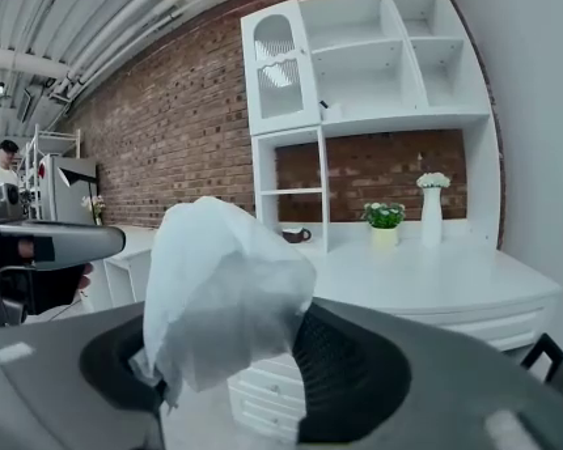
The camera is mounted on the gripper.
Calculate the distance from the spot at column 75, row 158 to the spot at column 318, row 79. I need it in mm. No need to be exact. Number only. 2328
Find which of the spot at column 393, row 76 and the spot at column 75, row 158 lies farther from the camera. spot at column 75, row 158
How far is the spot at column 100, row 199 from where the picture was taken (mm)? No need to be exact. Number only. 1144
Let me know whether the spot at column 318, row 79 is farther from the camera than 400 millimeters. Reply YES or NO. YES
From this vantage point, how far off is the spot at column 401, row 178 (mm)? No need to be exact. Number only. 931
